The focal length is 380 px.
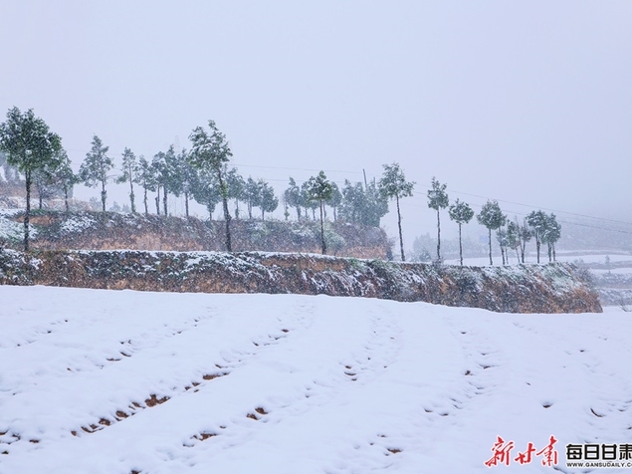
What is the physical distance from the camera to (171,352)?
10.5 metres

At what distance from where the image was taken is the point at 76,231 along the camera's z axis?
41.5 metres

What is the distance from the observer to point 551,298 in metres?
48.7

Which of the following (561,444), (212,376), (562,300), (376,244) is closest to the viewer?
(561,444)

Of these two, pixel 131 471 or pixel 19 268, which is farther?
pixel 19 268

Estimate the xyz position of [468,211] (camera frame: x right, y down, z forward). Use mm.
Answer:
(22824, -3795, 58684)

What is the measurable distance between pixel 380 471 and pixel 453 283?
36.7 meters

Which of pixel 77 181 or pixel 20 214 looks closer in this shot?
pixel 20 214

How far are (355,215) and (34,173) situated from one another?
5488 cm

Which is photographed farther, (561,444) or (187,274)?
(187,274)

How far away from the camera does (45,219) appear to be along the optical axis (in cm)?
4046

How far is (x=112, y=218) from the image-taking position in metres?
45.2

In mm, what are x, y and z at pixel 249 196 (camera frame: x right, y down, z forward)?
(-12656, -7595, 71333)

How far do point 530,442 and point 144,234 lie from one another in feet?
154

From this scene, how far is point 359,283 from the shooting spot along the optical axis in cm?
3406

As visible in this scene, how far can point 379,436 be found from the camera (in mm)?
7213

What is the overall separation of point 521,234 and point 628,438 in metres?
69.6

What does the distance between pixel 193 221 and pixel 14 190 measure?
41584 millimetres

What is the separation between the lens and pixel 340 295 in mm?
32382

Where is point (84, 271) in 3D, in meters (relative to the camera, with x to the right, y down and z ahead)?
(-15.07, 2.24, 23.88)

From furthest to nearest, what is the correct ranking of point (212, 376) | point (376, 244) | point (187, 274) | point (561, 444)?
point (376, 244)
point (187, 274)
point (212, 376)
point (561, 444)

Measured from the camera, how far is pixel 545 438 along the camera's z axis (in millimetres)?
7287

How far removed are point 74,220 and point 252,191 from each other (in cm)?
3350
